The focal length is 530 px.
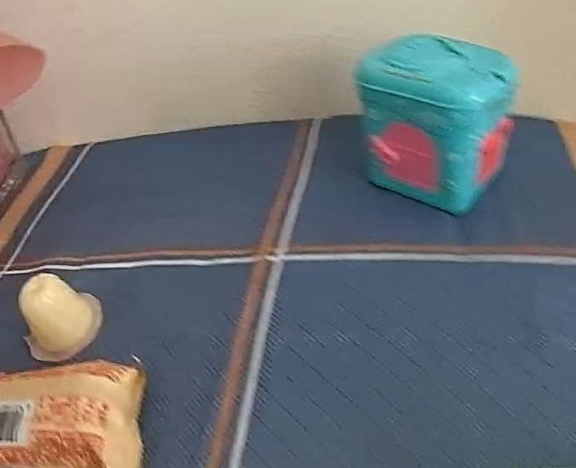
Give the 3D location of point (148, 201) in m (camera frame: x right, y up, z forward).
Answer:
(-0.096, 0.025, 0.360)

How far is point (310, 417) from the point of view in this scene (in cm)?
21.6

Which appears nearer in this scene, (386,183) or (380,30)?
(386,183)

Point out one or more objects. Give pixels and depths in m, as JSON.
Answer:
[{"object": "teal box", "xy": [436, 128], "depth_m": 0.275}, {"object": "orange-and-white packet", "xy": [57, 432], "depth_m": 0.192}, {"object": "small cream jelly cup", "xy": [57, 313], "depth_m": 0.260}]

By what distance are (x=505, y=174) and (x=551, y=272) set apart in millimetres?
95

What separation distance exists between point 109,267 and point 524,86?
0.327m

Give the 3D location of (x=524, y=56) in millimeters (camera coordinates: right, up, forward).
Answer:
(174, 143, 358)

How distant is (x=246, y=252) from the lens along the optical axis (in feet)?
0.982

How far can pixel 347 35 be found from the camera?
0.374m

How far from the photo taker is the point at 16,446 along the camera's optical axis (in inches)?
7.57

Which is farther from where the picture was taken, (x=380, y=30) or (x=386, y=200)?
(x=380, y=30)

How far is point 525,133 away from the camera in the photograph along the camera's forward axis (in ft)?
1.211

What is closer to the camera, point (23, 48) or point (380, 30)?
point (23, 48)

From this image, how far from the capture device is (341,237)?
0.300 meters

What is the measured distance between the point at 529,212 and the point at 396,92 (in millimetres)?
109

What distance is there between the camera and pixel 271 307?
26.5 cm

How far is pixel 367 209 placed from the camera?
31.7 cm

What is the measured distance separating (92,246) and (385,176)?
0.192m
